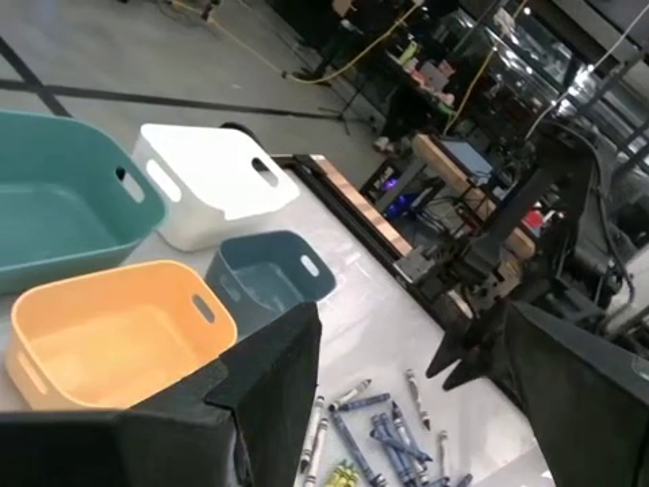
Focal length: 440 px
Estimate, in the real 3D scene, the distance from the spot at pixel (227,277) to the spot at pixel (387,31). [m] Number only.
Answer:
3.53
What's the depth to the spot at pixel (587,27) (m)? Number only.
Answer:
3.21
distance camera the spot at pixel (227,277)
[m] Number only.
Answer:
0.47
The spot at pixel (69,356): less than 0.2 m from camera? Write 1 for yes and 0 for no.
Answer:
0
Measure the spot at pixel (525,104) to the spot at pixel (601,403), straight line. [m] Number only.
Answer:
3.82
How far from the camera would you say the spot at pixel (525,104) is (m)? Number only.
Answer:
3.36
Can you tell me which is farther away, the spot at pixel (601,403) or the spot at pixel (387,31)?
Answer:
spot at pixel (387,31)
